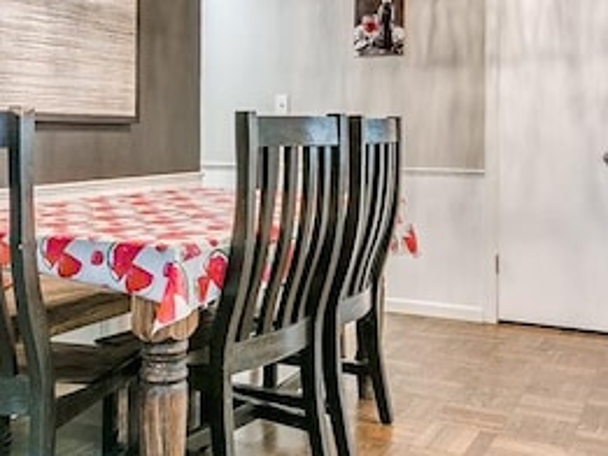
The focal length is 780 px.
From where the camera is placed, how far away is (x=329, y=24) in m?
4.13

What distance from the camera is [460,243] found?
3.97m

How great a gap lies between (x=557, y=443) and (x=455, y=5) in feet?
7.32

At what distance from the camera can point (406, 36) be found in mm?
3955

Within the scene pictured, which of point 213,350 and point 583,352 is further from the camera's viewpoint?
point 583,352

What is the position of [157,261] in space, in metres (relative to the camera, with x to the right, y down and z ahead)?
(-0.30, 0.06, 1.64)

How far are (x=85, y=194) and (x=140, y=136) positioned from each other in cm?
43

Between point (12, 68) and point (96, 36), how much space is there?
1.45 feet

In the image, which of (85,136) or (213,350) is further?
(85,136)

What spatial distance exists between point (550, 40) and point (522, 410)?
1805mm

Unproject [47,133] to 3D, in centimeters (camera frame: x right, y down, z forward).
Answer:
(-91, -35, 281)

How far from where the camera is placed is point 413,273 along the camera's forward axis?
4.09 metres

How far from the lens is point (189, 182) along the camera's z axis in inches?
142

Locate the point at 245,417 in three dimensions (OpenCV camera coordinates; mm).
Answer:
(-146, 475, 2118)

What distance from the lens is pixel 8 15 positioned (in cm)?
255

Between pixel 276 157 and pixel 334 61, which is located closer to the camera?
pixel 276 157

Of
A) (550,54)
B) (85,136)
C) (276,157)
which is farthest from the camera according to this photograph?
(550,54)

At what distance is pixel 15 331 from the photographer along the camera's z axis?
179 cm

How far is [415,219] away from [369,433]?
66.1 inches

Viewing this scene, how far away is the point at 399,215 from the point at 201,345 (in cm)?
88

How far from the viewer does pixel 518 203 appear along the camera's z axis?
3.82 meters

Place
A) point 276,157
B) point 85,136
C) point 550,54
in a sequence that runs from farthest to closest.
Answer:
1. point 550,54
2. point 85,136
3. point 276,157

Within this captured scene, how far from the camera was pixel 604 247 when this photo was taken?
3.65 m
